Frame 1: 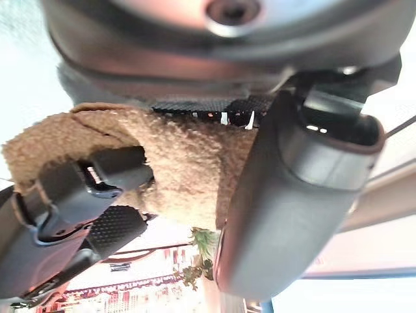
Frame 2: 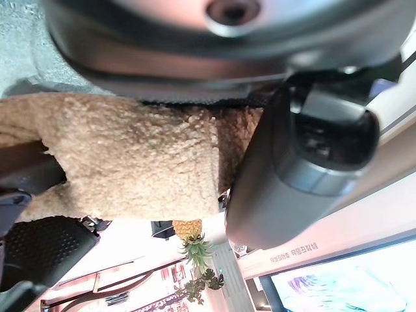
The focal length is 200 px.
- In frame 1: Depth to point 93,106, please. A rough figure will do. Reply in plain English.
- Point 93,106 sits about 101 millimetres away.
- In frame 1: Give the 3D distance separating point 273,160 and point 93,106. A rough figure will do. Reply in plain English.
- Around 94 millimetres.
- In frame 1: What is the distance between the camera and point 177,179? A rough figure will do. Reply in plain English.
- Around 100 millimetres.
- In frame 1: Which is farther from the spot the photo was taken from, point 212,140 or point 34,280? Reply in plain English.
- Point 34,280 is farther.
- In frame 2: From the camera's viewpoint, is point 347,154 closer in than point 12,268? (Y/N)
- Y
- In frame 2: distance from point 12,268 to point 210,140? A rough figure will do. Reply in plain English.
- 175 millimetres or so.
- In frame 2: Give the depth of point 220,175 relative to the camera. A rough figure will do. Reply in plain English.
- The camera is 85 millimetres from point 220,175.
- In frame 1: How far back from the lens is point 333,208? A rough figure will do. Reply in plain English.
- 64 millimetres.
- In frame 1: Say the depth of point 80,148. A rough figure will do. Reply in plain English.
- Looks like 97 millimetres.
